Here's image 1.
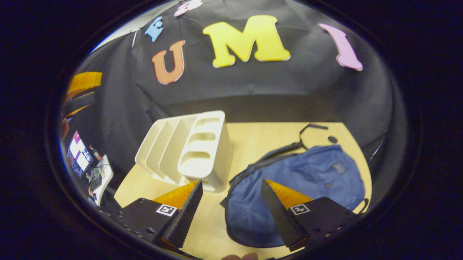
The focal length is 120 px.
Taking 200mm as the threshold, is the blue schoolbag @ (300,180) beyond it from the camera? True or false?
true
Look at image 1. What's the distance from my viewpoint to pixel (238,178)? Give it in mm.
333
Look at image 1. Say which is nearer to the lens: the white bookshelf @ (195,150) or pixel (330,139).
white bookshelf @ (195,150)
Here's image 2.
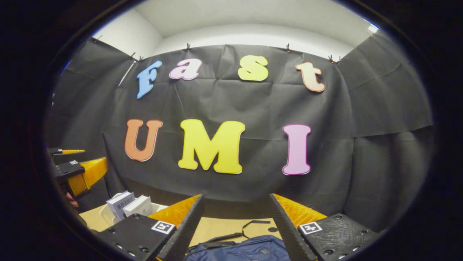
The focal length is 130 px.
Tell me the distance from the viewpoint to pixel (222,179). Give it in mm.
641
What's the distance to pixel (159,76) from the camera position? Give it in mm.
832
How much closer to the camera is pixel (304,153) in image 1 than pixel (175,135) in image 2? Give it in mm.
379
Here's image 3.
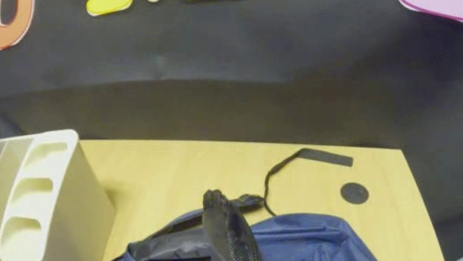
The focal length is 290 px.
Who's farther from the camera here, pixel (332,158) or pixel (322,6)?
pixel (332,158)
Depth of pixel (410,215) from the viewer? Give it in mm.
439
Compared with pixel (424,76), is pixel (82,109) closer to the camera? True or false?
false
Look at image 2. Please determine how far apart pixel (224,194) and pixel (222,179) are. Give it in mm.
92
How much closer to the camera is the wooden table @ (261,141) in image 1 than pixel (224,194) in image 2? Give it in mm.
104
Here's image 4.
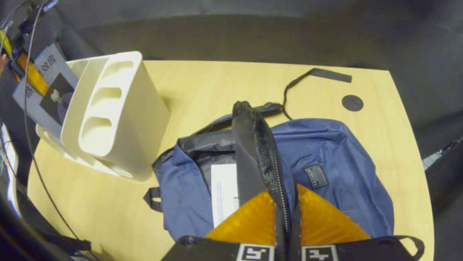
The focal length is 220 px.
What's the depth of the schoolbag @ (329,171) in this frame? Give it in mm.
345
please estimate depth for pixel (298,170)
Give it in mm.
359
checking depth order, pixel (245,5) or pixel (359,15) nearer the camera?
pixel (359,15)
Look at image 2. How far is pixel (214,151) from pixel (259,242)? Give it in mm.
568
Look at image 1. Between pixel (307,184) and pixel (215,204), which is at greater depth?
pixel (215,204)
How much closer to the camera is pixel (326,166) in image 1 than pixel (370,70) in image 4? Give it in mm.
247
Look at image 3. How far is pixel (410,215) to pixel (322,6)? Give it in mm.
438
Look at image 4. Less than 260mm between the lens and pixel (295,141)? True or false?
false
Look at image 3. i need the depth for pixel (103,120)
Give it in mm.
685
